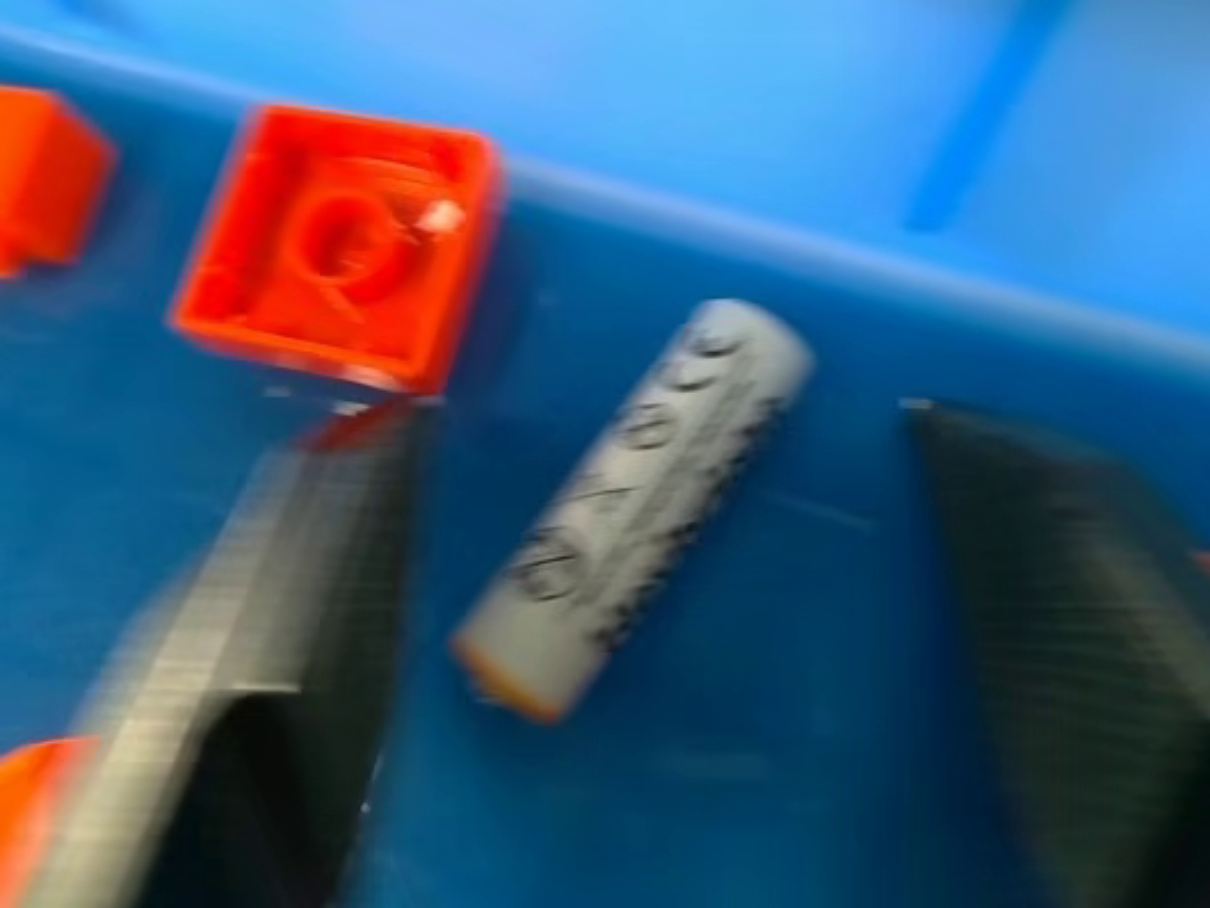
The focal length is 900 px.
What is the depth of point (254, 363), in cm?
11.4
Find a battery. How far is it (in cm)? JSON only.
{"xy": [654, 475], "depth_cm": 9.5}
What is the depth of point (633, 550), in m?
0.09
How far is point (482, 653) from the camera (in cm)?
9.1
